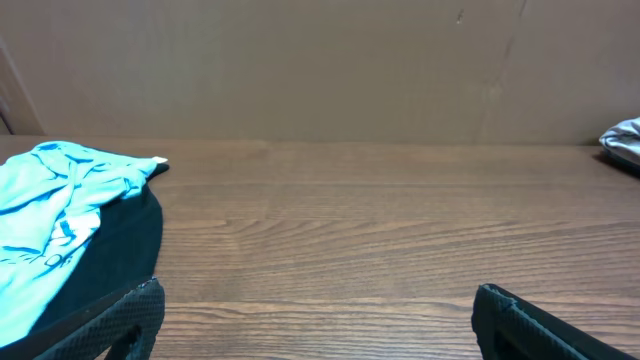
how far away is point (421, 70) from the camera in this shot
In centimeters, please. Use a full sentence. The z-distance from the camera to point (421, 70) is 55.6cm.
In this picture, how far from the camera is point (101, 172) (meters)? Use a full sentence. From where the picture was taken, point (101, 172) is about 0.424m away.
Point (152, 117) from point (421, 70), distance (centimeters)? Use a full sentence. The estimated distance from point (421, 70) to point (152, 117) is 48.2cm.
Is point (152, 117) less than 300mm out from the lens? no
